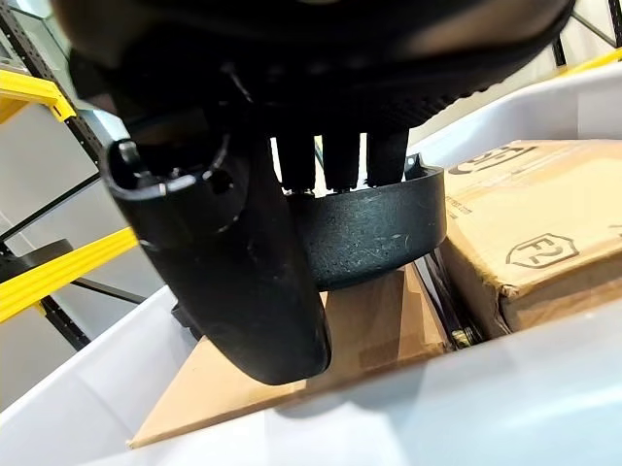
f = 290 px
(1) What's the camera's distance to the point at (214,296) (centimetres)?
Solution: 6.3 cm.
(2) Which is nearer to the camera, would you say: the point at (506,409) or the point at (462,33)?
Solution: The point at (462,33).
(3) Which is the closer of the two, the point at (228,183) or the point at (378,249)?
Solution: The point at (228,183).
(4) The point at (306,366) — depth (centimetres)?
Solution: 8.1 cm.
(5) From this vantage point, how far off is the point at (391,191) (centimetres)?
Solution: 8.7 cm.
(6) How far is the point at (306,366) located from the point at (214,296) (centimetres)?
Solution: 3.5 cm.
